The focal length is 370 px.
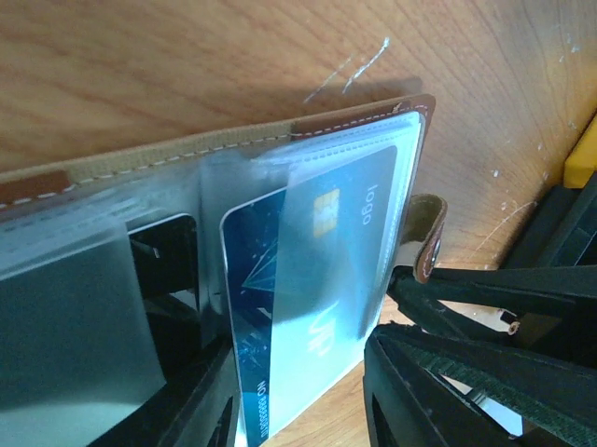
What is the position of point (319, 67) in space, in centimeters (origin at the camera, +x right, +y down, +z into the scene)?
(0.6, -3.6, 8.4)

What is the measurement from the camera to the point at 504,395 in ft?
0.331

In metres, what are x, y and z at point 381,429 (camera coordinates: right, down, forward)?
(0.020, 0.048, 0.085)

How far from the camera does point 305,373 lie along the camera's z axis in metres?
0.113

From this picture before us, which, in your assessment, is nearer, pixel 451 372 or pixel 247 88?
pixel 247 88

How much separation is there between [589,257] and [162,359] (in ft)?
1.095

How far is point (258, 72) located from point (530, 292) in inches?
4.56

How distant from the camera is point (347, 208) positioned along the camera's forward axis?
91 mm

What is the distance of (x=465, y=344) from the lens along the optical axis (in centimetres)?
11.1

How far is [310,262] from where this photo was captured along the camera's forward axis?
0.089 meters

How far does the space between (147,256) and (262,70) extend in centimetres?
4.3

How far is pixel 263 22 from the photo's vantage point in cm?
7.0

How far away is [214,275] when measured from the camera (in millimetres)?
75

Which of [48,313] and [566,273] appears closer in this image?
[48,313]

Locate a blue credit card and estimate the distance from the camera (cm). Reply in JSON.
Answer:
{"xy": [308, 279], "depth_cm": 9.2}

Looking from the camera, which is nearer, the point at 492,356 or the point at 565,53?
the point at 492,356

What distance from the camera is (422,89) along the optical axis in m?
0.117

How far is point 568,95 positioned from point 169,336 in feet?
0.921
